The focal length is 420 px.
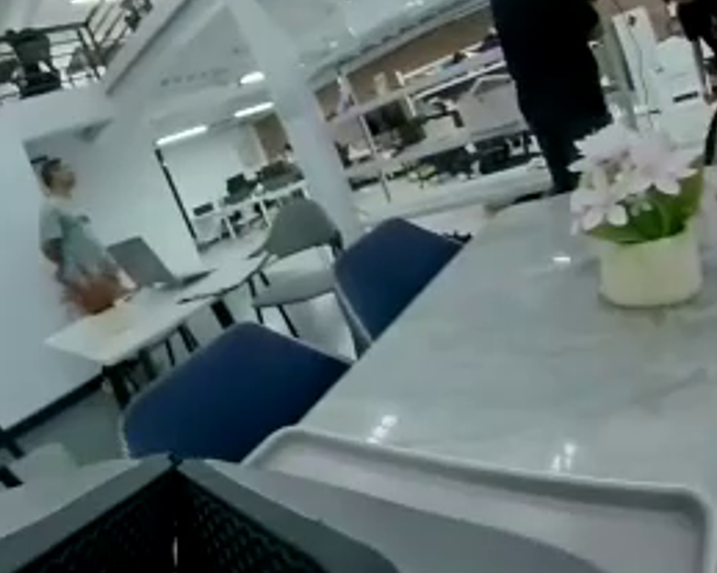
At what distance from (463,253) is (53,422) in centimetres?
274.6

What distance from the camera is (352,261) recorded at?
0.851 metres

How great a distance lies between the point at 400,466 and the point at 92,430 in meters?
2.370

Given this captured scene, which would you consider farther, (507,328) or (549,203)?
(549,203)

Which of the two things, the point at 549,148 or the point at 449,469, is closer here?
the point at 449,469

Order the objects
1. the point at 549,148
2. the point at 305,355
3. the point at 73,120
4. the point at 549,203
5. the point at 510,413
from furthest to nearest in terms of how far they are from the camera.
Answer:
1. the point at 73,120
2. the point at 549,148
3. the point at 549,203
4. the point at 305,355
5. the point at 510,413

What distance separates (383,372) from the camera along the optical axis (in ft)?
1.886

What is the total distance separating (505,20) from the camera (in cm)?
160.2

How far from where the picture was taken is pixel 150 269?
1.333 m

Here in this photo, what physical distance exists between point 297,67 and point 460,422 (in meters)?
3.122

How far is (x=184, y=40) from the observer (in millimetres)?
3170

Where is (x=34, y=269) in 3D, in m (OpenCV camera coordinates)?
(-2.125, -0.093, 2.222)

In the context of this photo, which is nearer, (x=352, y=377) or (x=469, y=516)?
(x=469, y=516)

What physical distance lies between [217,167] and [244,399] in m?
7.035

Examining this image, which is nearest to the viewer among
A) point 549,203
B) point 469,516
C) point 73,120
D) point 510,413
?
point 469,516

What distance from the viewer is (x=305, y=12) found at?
14.247ft

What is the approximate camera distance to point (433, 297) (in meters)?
0.750

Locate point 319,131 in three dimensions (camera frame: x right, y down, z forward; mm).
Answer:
(-239, -1152, 3079)

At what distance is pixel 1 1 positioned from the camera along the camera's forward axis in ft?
13.551

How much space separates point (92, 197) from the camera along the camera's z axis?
15.308ft

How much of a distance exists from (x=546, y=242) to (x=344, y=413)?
504 millimetres

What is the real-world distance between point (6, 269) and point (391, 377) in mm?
2725

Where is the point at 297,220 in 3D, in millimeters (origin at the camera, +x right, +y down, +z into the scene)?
(-297, -337, 2139)
